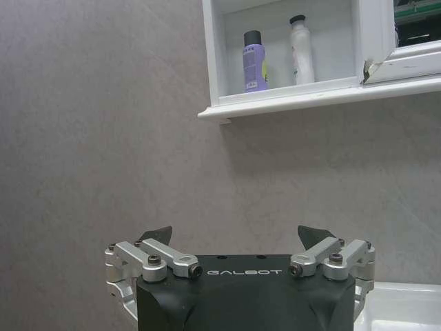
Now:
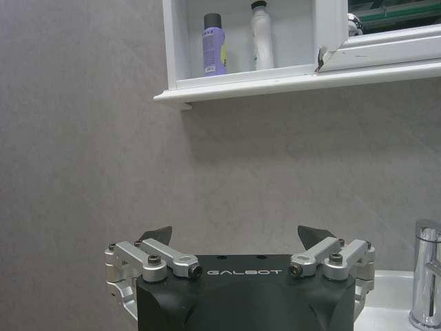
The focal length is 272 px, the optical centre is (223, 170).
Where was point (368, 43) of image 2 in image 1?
[417, 53]
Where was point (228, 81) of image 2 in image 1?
[270, 96]
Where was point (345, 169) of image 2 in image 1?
[390, 179]
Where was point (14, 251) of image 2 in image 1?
[62, 259]
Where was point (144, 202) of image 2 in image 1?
[185, 213]
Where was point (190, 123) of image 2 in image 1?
[229, 136]
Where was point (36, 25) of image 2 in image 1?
[83, 48]
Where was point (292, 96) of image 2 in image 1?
[333, 108]
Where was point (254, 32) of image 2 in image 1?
[294, 46]
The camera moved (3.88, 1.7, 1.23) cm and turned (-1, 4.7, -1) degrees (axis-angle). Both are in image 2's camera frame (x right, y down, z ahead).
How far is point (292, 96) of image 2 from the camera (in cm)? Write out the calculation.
Same point in image 1: (333, 108)
Lens distortion: small
With the camera's turn undone = (333, 108) rotated by (1, -4.7, 1) degrees = (309, 107)
Parallax in x = 309 - 292 = 17 px
Pixels from centre = 309 - 223 = 86 px
Depth = (focal length × move right - pixels from centre × move ahead) / parallax = (272 × 3.88 - 86 × 1.23) / 17 = (1055.36 - 105.78) / 17 = 949.58 / 17 = 55.9 cm
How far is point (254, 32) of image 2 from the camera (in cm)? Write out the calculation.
Same point in image 1: (294, 46)
Lens distortion: small
With the camera's turn undone = (294, 46) rotated by (1, -4.7, 1) degrees = (273, 44)
Parallax in x = 273 - 254 = 19 px
Pixels from centre = 273 - 223 = 50 px
Depth = (focal length × move right - pixels from centre × move ahead) / parallax = (272 × 3.88 - 50 × 1.23) / 19 = (1055.36 - 61.5) / 19 = 993.86 / 19 = 52.3 cm
